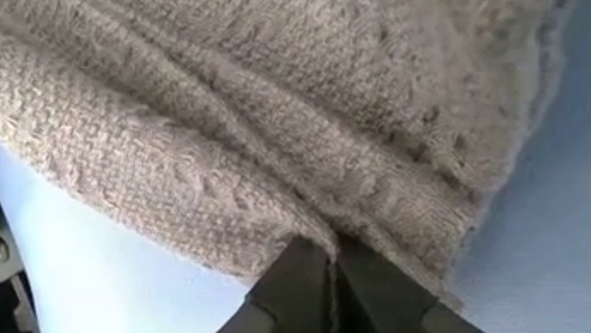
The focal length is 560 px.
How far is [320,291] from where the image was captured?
0.078 m

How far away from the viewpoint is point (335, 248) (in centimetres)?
9.5

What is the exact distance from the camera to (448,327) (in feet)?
0.223

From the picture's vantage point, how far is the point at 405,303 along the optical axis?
0.074m

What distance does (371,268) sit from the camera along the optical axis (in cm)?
8.6

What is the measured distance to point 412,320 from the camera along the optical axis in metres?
0.069

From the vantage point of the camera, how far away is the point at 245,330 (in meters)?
0.066
